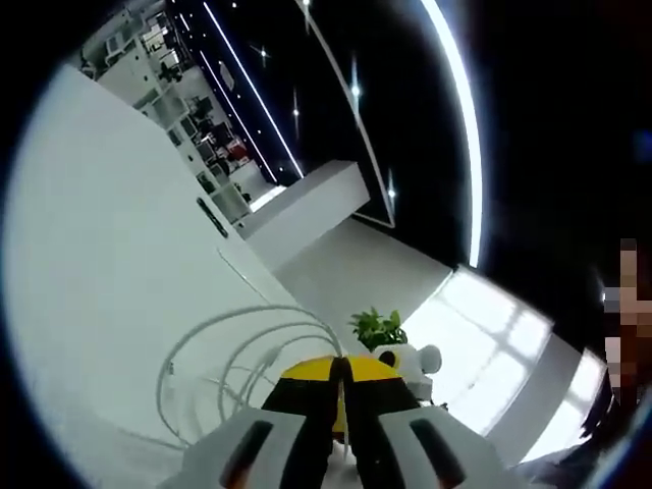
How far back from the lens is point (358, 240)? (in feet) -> around 11.6 ft
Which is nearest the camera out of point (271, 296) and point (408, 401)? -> point (408, 401)
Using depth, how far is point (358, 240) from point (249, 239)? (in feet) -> around 5.8 ft
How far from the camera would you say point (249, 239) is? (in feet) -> around 8.3 ft
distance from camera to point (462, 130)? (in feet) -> around 5.3 ft
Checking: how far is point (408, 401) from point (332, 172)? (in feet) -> around 10.0 ft
